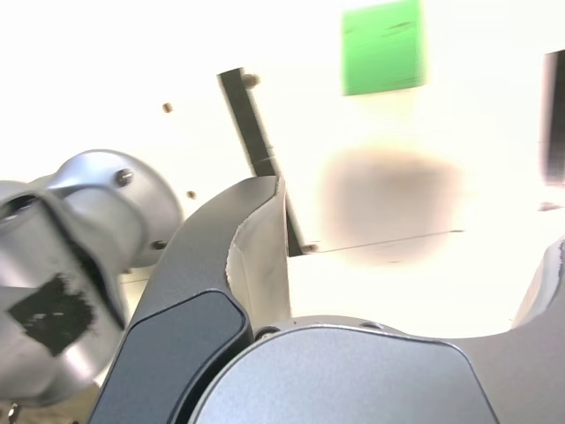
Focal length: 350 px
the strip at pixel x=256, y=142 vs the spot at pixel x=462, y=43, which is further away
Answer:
strip at pixel x=256, y=142
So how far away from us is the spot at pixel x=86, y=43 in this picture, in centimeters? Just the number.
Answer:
20.7
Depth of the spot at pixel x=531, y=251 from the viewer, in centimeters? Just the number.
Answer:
23.7
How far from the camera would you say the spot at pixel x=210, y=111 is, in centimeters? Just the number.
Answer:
21.5
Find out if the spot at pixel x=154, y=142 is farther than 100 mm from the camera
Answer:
Yes
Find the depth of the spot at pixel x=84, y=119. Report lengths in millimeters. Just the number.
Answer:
229
